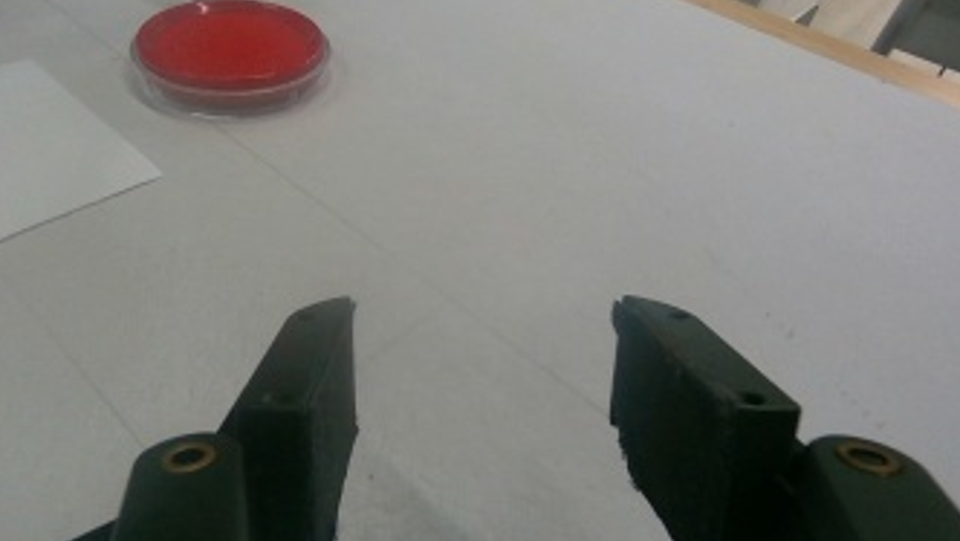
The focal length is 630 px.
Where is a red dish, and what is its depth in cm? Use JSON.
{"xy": [232, 53], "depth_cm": 25.4}
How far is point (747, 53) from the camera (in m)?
0.34
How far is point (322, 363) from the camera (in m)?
0.08
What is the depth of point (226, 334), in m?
0.17
